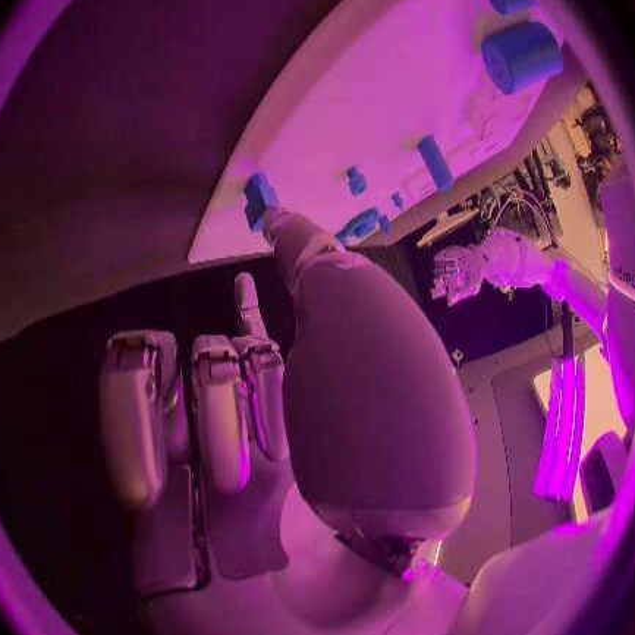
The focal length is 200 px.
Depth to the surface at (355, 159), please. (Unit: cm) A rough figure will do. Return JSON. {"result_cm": 12}
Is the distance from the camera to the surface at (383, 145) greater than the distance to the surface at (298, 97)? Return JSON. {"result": true}
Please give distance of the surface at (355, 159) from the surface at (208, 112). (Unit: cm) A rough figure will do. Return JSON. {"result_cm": 10}
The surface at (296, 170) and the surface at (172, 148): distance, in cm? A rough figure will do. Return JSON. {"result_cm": 7}
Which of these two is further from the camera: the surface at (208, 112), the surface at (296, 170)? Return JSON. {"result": "surface at (296, 170)"}
